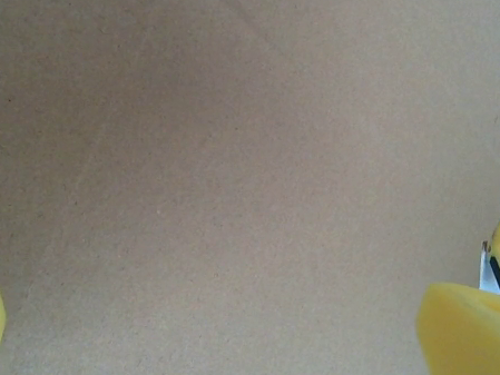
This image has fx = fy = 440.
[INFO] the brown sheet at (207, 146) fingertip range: 5.2 centimetres
